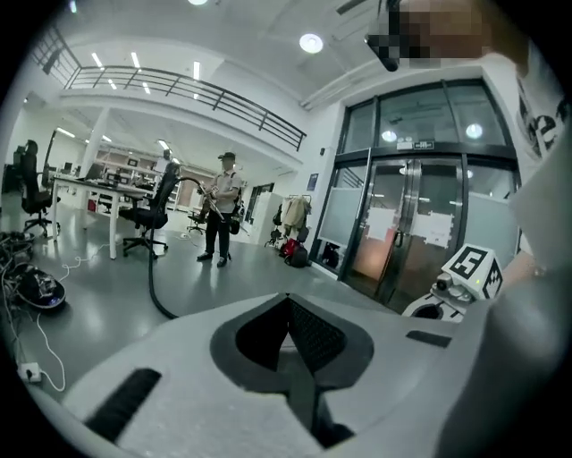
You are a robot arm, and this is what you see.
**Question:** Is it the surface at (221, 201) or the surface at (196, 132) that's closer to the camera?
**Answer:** The surface at (221, 201)

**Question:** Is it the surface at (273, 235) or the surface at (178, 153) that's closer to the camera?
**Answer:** The surface at (273, 235)

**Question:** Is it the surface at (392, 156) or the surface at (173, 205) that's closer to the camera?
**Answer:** The surface at (392, 156)

